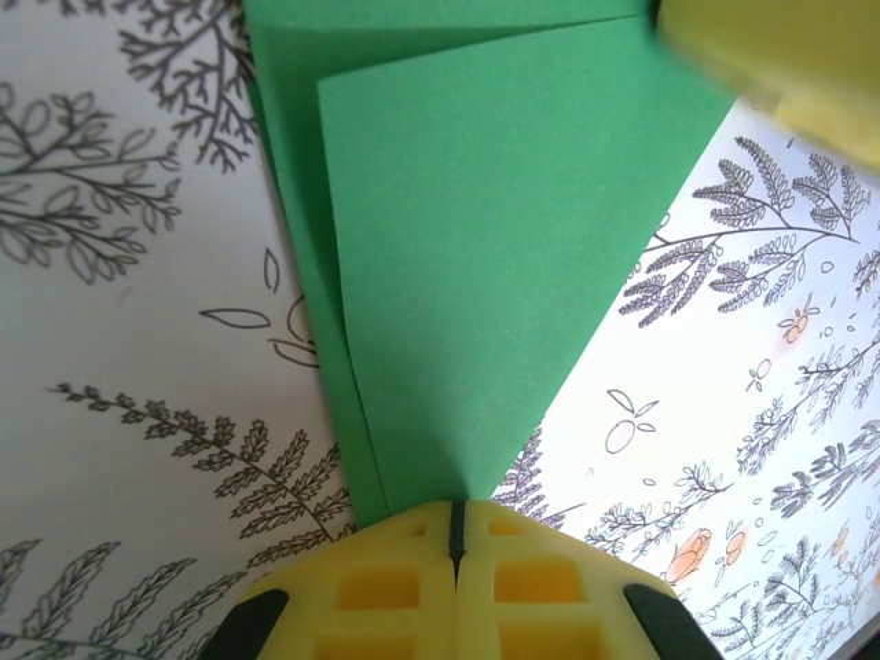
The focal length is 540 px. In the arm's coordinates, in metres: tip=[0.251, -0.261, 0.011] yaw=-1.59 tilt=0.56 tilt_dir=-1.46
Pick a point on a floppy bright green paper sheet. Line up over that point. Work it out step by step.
Floppy bright green paper sheet: at (481, 244)
Where the gripper would land: (451, 523)
Offset right in the picture ≈ 0.004 m
Offset up in the picture ≈ 0.050 m
Picture right, in the arm's axes = (cos(yaw), sin(yaw)) = (cos(-1.59), sin(-1.59)) = (-0.019, -1.000)
Picture up, in the arm's axes = (-sin(yaw), cos(yaw)) = (1.000, -0.019)
Move = offset right × picture right + offset up × picture up = 0.004 × (-0.019, -1.000) + 0.050 × (1.000, -0.019) = (0.050, -0.005) m
Target = tip + move = (0.251, -0.261) + (0.050, -0.005) = (0.301, -0.266) m
Distance to move = √(0.050² + (-0.005)²) = 0.050 m
Lined up already (within 0.02 m)? 0.050 ≥ 0.02, so no
